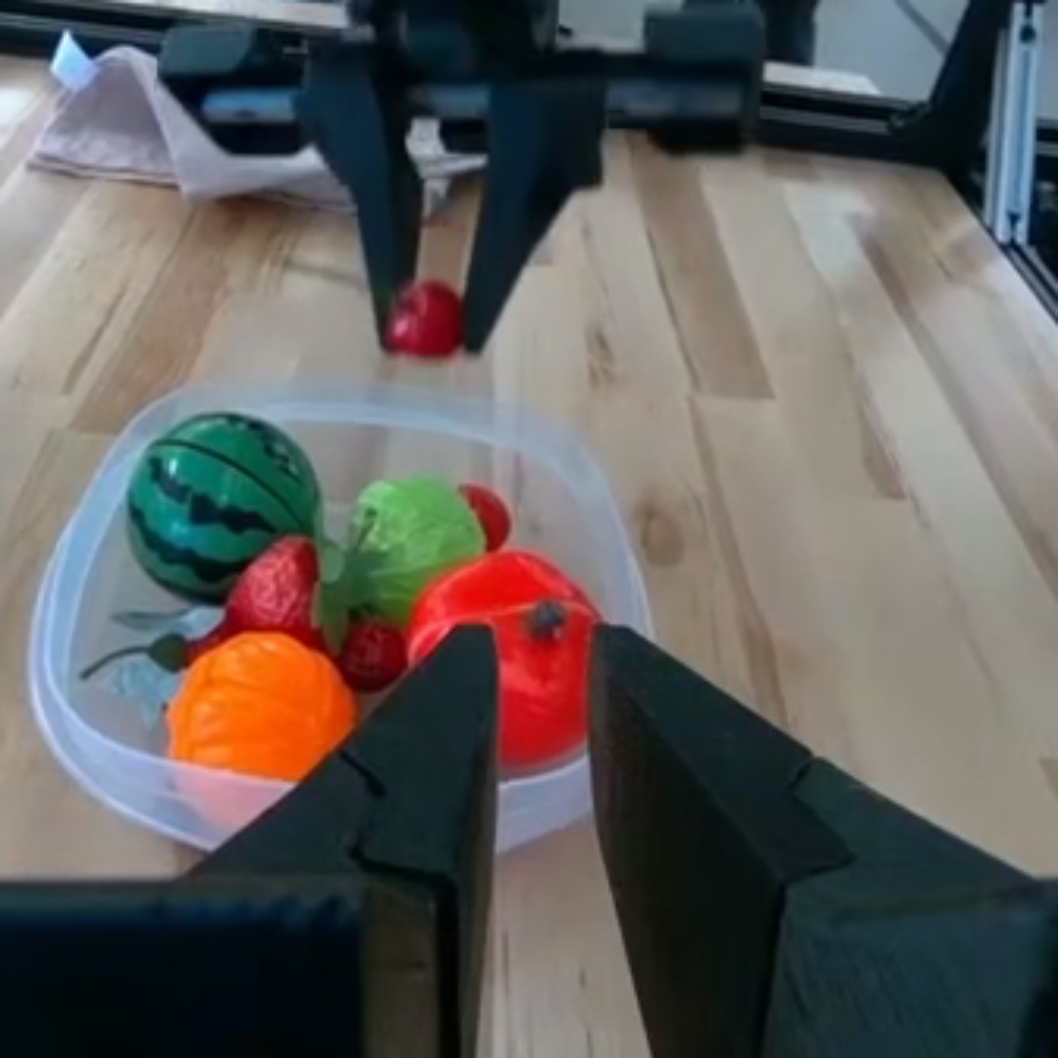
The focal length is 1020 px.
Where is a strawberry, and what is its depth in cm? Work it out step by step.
Location: (274, 585)
Opposite edges: (237, 583), (315, 593)
Size in pixels = sqrt((315 - 237)^2 + (593 - 583)^2) = 79 px
True size ≈ 2.4 cm
Distance = focal length * true size / size in pixels = 1020 * 2.4 / 79 = 31.0 cm
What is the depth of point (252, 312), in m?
0.491
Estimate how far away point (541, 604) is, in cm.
26.7
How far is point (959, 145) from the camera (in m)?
0.709
